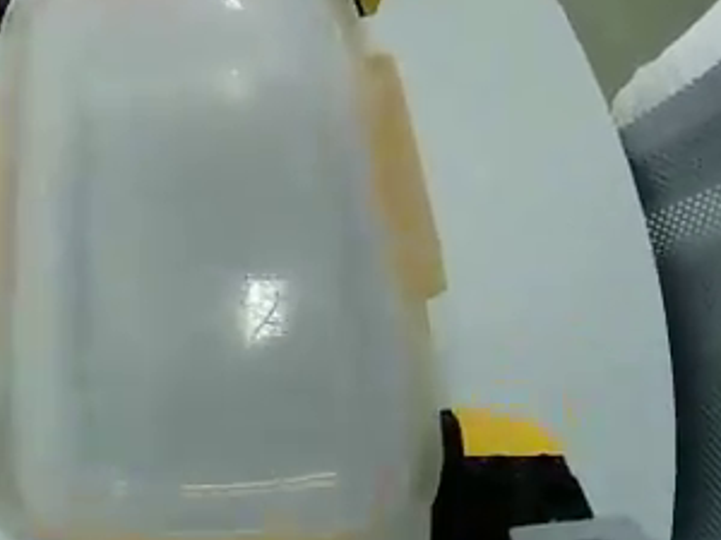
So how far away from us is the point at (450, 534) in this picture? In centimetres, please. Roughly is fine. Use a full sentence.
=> Looking through the camera, the point at (450, 534) is about 8 cm away.
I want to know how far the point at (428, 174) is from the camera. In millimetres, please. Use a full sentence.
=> The point at (428, 174) lies at roughly 199 mm from the camera.
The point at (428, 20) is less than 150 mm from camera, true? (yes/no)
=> no
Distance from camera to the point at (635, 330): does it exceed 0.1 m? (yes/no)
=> yes
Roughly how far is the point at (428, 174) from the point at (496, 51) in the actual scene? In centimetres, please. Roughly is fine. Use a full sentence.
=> The vector from the point at (428, 174) to the point at (496, 51) has a length of 7 cm.
